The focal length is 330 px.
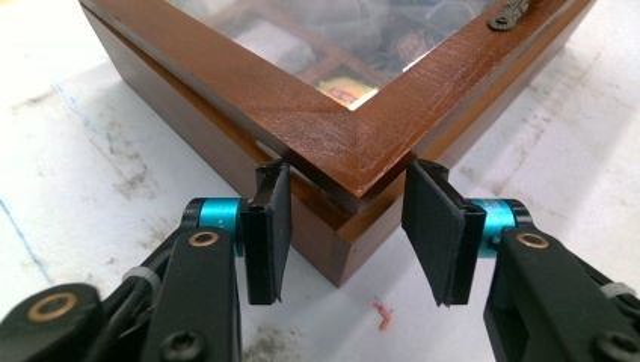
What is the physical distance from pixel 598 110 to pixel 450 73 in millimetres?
178

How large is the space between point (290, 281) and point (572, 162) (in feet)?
0.573

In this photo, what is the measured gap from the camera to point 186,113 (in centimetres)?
14.5

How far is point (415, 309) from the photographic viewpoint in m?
0.141

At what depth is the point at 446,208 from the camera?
0.249 feet

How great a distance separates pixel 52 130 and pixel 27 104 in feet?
0.104

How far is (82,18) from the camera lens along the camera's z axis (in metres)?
0.253

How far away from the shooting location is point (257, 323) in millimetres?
135

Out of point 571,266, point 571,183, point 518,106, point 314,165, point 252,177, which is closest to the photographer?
point 571,266

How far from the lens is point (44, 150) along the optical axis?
0.181m

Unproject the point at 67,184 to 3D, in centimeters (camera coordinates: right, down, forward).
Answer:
(-13.2, 0.2, 16.9)

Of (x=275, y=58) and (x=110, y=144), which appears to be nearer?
(x=275, y=58)

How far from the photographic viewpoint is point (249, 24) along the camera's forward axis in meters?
0.166

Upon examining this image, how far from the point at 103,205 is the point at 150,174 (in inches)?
1.05

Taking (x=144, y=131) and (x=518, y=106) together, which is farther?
(x=518, y=106)

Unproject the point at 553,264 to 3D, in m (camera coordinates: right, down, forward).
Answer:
(0.043, 0.016, 0.061)

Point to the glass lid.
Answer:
[363,29]

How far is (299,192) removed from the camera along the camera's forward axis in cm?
9.8
